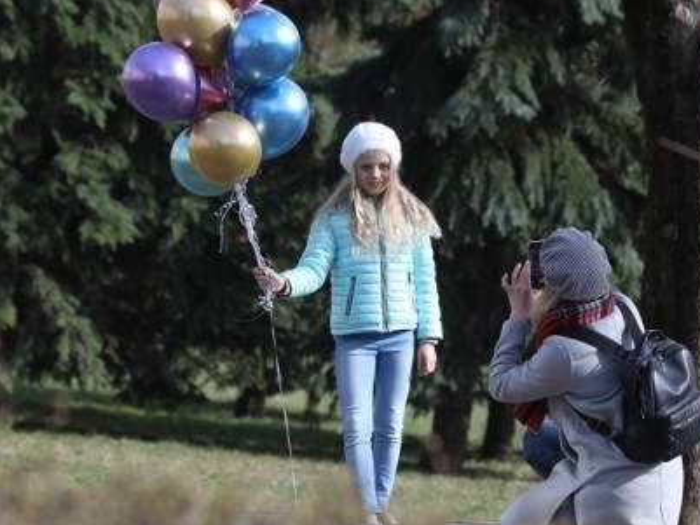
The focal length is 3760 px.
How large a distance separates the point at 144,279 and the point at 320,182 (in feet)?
7.67

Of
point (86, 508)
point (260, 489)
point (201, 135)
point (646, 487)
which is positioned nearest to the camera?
point (86, 508)

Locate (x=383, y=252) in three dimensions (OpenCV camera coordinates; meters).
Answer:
(0.14, -0.05, 16.27)

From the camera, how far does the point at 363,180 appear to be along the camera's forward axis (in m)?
16.3

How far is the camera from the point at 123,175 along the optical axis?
31226mm

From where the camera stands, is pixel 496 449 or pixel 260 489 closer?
pixel 260 489

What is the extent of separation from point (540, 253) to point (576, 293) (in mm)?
354

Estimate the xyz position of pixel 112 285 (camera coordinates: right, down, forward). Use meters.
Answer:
(-2.02, 0.19, 32.00)

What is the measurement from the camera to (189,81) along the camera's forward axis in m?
16.6

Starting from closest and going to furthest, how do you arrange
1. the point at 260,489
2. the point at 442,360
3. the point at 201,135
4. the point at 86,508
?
the point at 86,508 < the point at 201,135 < the point at 260,489 < the point at 442,360

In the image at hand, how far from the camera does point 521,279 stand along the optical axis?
12752mm

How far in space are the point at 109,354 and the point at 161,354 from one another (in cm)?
71

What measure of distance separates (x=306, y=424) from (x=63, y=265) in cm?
461

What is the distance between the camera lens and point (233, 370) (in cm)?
3340

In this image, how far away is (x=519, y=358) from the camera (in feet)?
41.5

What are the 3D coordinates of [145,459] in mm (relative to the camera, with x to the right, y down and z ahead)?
(-1506, 1455, 27801)

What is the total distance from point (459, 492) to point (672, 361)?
1559cm

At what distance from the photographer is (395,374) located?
1635 cm

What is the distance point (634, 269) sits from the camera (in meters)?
29.2

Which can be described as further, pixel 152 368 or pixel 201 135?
pixel 152 368

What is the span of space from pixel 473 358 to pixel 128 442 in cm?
290

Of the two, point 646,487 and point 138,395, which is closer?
point 646,487

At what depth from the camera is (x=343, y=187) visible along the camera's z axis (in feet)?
54.3
